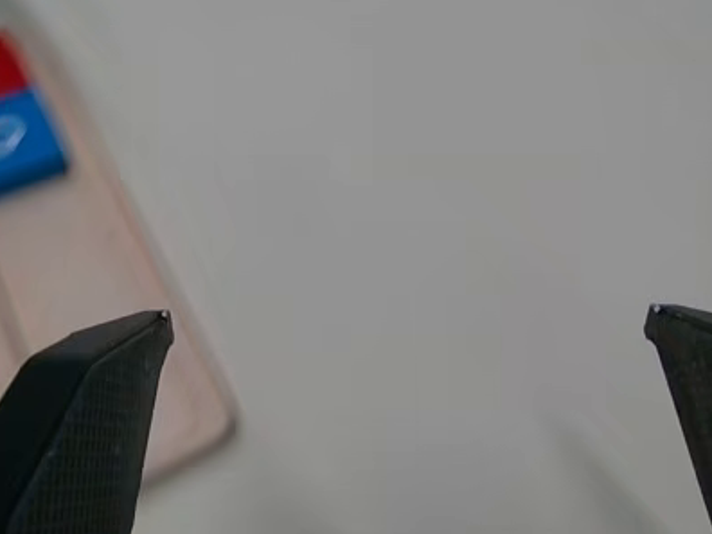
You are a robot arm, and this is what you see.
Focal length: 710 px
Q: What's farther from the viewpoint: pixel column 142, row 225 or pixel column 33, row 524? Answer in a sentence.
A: Checking pixel column 142, row 225 against pixel column 33, row 524, the farther from the camera turns out to be pixel column 142, row 225.
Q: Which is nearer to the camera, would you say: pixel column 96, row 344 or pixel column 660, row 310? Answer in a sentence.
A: Pixel column 96, row 344 and pixel column 660, row 310 differ in depth, and the closer of them is pixel column 96, row 344.
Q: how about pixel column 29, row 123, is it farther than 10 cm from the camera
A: Yes.
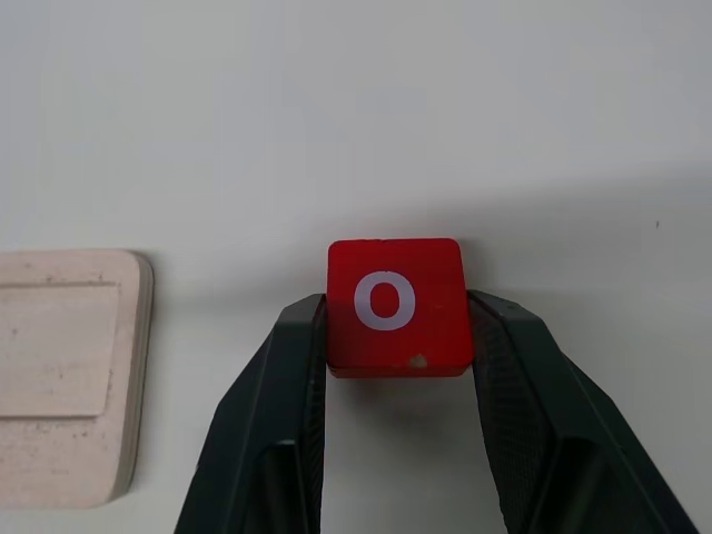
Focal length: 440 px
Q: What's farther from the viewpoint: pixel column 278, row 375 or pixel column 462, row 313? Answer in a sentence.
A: Checking pixel column 278, row 375 against pixel column 462, row 313, the farther from the camera turns out to be pixel column 462, row 313.
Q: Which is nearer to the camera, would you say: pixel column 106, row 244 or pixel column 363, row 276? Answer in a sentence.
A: Pixel column 106, row 244 and pixel column 363, row 276 differ in depth, and the closer of them is pixel column 363, row 276.
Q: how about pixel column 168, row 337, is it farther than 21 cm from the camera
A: No.
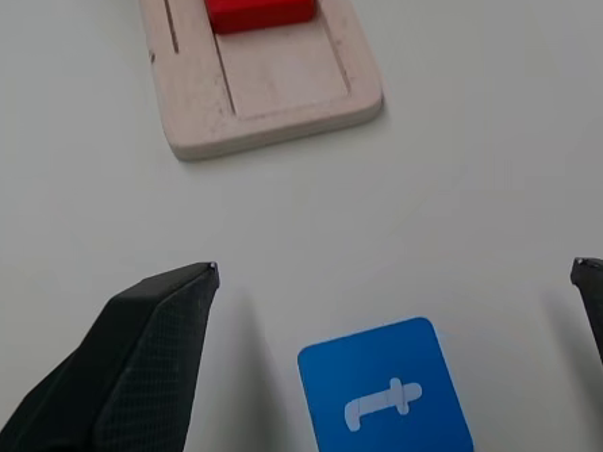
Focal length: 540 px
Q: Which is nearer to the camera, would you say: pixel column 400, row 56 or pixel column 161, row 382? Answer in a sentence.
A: Pixel column 400, row 56 and pixel column 161, row 382 differ in depth, and the closer of them is pixel column 161, row 382.
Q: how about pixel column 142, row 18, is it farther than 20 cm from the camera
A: No.
